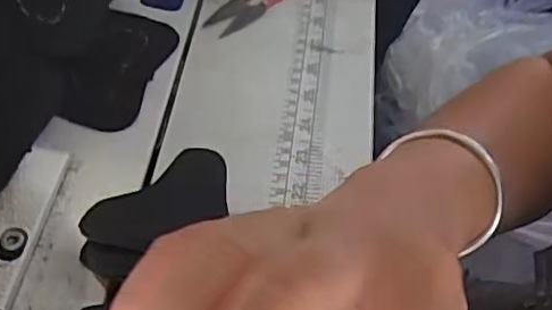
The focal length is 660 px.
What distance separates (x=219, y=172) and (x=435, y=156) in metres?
0.10

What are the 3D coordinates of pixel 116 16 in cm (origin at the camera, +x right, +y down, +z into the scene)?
(-10.1, -8.6, 42.4)

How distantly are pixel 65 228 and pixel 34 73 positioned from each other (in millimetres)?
94

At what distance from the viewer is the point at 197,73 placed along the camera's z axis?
412 mm

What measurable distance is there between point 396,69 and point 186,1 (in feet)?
0.78

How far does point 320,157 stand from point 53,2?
16.8 cm

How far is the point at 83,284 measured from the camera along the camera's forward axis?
29.5 cm

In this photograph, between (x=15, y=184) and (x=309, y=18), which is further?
(x=309, y=18)

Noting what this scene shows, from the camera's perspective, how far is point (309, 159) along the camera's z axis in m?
0.37

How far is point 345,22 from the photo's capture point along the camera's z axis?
18.61 inches

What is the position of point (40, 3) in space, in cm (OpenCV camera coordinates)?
(-12.6, -8.0, 35.7)

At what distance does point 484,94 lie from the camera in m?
0.35

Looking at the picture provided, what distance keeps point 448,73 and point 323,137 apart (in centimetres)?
20.4

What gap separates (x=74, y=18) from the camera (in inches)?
14.71

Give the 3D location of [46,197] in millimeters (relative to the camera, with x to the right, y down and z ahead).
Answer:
(-111, 20, 315)

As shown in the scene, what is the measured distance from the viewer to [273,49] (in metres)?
0.44

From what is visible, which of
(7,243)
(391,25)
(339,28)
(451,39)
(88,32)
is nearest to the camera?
(7,243)

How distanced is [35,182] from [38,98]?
0.197 feet

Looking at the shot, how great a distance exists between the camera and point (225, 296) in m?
0.13

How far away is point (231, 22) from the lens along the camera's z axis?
46.4cm

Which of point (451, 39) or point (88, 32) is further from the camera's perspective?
point (451, 39)

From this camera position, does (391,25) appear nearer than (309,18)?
No

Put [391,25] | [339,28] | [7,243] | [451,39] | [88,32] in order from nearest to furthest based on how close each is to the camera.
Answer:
1. [7,243]
2. [88,32]
3. [339,28]
4. [451,39]
5. [391,25]
